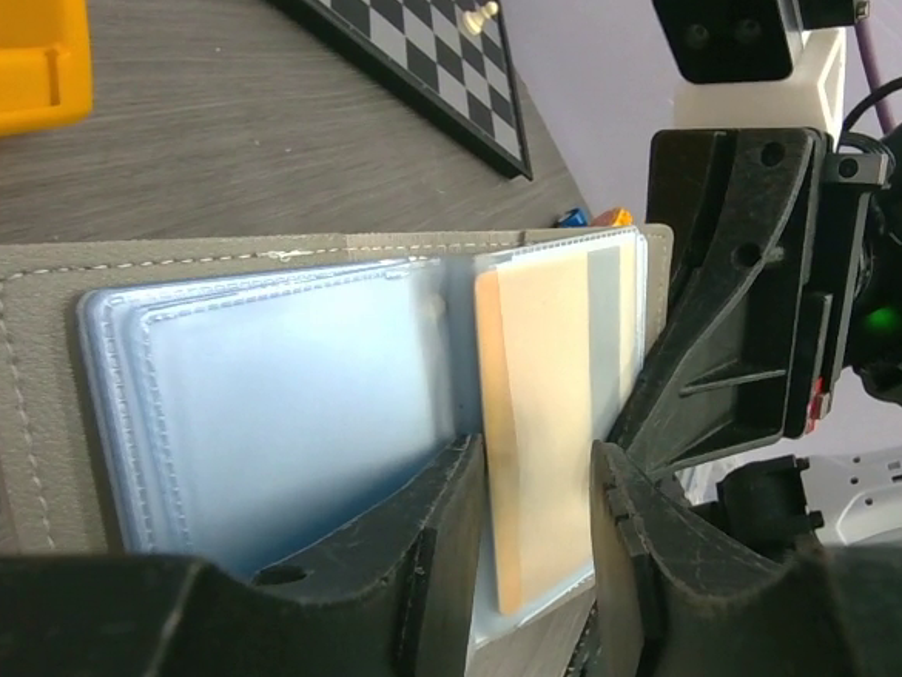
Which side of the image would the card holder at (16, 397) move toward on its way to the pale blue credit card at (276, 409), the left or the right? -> right
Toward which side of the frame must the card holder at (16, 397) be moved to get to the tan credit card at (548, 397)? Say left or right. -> right
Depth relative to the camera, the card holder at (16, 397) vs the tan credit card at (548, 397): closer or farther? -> closer
